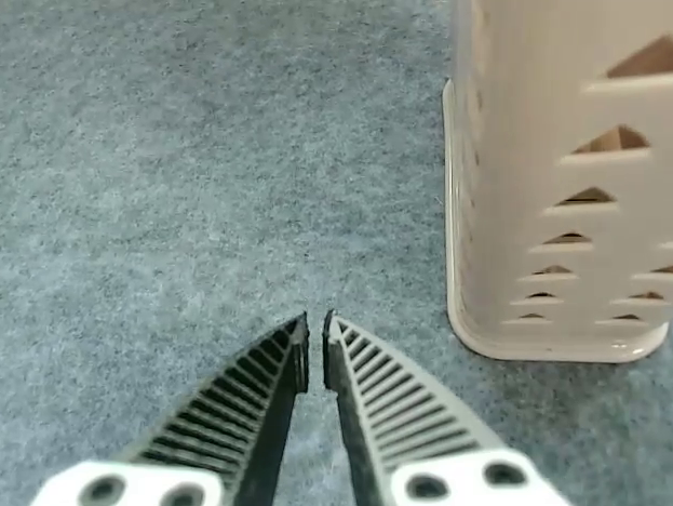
Input: Can you tell me which is farther away, the spot at pixel x=176, y=232 or the spot at pixel x=204, y=445?
A. the spot at pixel x=204, y=445
B. the spot at pixel x=176, y=232
Output: B.
Input: From the camera, how far is the spot at pixel x=157, y=256?
A. 8.5in
B. 4.0in
C. 1.9in
Output: A.
Input: I need the actual distance from the spot at pixel x=176, y=232 to the spot at pixel x=569, y=292, not the on-screen one.
A. 6.5in
B. 10.8in
Output: A.
Input: What's the camera depth reading for the spot at pixel x=236, y=478?
A. 1.6in
B. 2.2in
C. 3.1in
Output: C.
Input: What's the distance to the spot at pixel x=494, y=121 from the camera position?
A. 1.9in
B. 5.1in
C. 3.1in
D. 1.2in
Output: C.
Input: Need the farther of the spot at pixel x=264, y=130 and the spot at pixel x=569, y=292 from the camera.
A. the spot at pixel x=569, y=292
B. the spot at pixel x=264, y=130
Output: B.
Input: Tell me how far it is between the spot at pixel x=264, y=130 and the spot at pixel x=157, y=256.
A. 3.2in
B. 1.7in
C. 0.9in
Output: A.
Input: Work out how far the spot at pixel x=236, y=478 is from the spot at pixel x=204, y=445.
Output: 0.4in.
